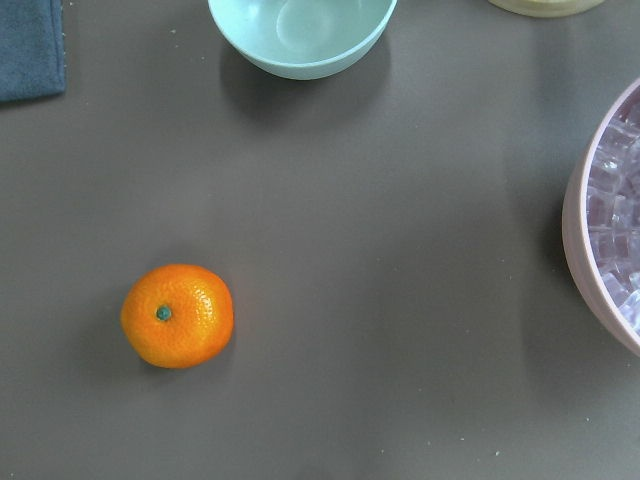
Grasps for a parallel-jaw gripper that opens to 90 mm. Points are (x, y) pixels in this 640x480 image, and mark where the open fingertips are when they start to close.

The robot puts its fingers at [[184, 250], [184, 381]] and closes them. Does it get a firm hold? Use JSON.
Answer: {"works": true}

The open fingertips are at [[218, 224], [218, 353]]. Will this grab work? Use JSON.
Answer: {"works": false, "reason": "slips"}

